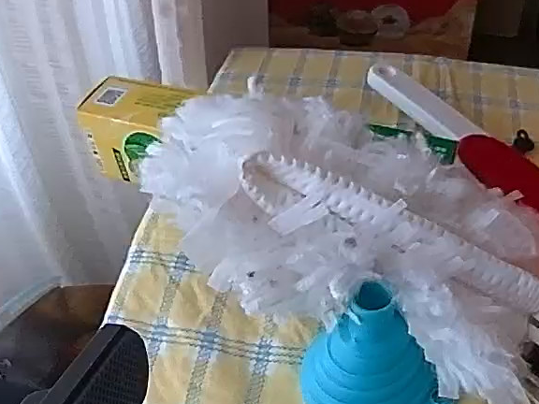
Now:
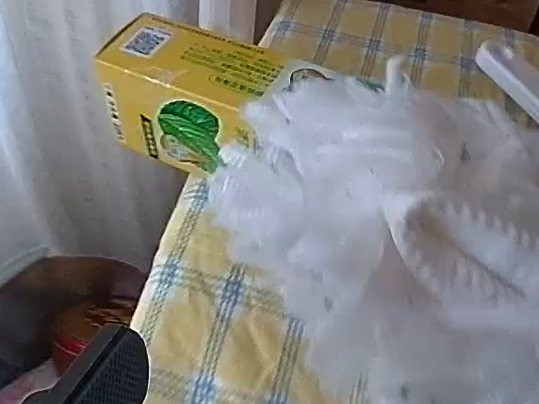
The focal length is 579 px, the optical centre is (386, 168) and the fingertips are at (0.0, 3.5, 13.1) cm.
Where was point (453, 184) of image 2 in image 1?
[284, 147]
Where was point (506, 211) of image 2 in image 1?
[319, 160]
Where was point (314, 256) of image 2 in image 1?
[192, 193]
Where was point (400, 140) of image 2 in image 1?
[245, 123]
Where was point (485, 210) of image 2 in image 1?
[298, 159]
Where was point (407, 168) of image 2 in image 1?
[249, 139]
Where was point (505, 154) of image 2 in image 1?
[322, 125]
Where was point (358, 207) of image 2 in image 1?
[219, 164]
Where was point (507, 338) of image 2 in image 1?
[318, 239]
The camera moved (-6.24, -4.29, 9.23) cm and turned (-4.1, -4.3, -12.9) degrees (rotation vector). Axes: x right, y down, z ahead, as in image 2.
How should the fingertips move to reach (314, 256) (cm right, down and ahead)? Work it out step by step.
Match in image 1: (192, 193)
Lens distortion: small
Corrected for the turn = (192, 193) rotated by (4.1, 4.3, 12.9) degrees = (242, 114)
Parallax in y = 114 - 256 = -142 px
Pixels from centre = 114 - 168 = -54 px
Depth = (focal length * move down - pixels from centre * move ahead) / parallax = (579 * (-4.29) - (-54) * 9.23) / (-142) = (-2483.91 - (-498.42)) / (-142) = -1985.49 / (-142) = 14.0 cm
Right of the camera = (x - centre x) * depth / focal length = (314 - 386) * 14.0 / 579 = -1.7 cm
Down from the camera = (y - centre y) * depth / focal length = (256 - 168) * 14.0 / 579 = 2.1 cm
From the fingertips = (right, down, depth) - fingertips = (-1.7, 2.1, 14.0) - (0.0, 3.5, 13.1) = (-1.7, -1.4, 0.9) cm
Between the fingers? maybe
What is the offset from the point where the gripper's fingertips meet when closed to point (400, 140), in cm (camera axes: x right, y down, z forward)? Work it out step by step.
Match in image 1: (245, 123)
Lens distortion: too large to triangulate
Depth by eye ≈ 15.3 cm
Right of the camera = (x - centre x) * depth / focal length = (400 - 386) * 15.3 / 579 = 0.4 cm
Down from the camera = (y - centre y) * depth / focal length = (140 - 168) * 15.3 / 579 = -0.7 cm
From the fingertips = (right, down, depth) - fingertips = (0.4, -0.7, 15.3) - (0.0, 3.5, 13.1) = (0.4, -4.2, 2.2) cm
Between the fingers? no
